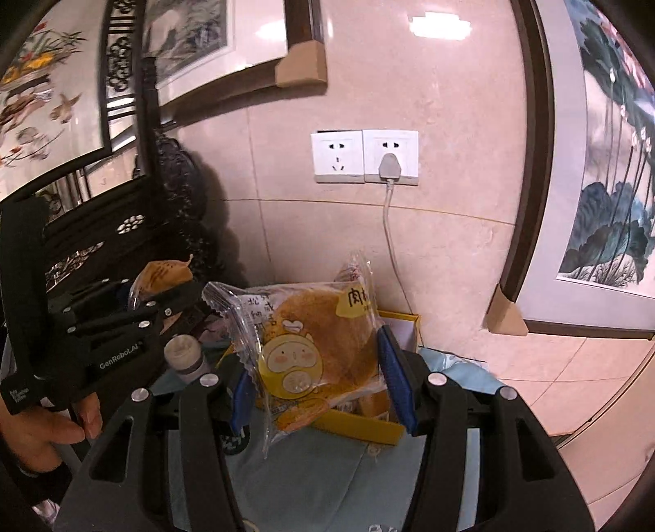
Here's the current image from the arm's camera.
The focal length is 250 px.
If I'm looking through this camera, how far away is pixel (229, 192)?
0.498 meters
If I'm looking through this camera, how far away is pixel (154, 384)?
0.425 meters
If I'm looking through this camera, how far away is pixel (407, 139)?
0.322 meters
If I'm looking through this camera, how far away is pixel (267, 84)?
0.312 meters
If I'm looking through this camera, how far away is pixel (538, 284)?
0.311 meters
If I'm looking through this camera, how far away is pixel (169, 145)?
0.383 meters
